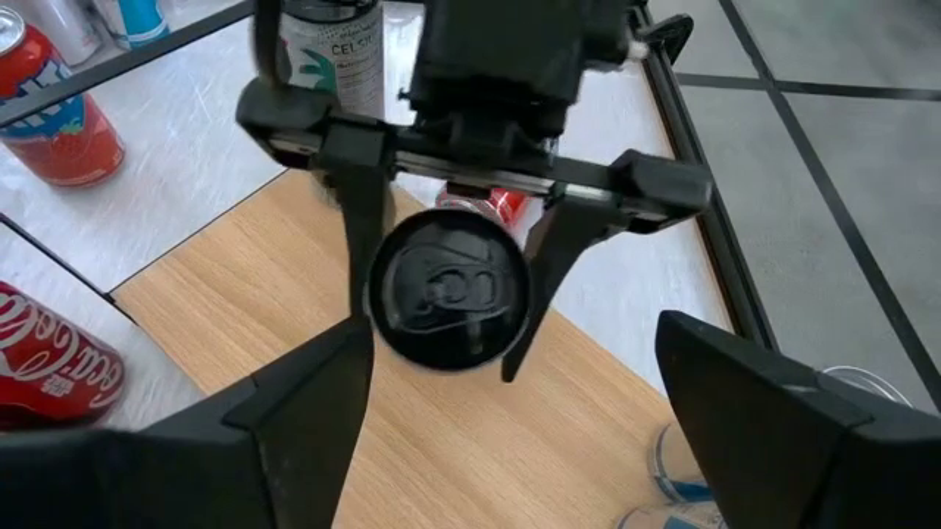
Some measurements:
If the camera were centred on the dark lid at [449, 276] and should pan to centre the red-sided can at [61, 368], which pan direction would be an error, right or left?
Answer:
right
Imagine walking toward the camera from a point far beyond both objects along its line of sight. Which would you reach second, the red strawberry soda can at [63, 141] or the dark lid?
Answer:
the dark lid
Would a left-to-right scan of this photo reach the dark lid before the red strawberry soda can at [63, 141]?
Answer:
no
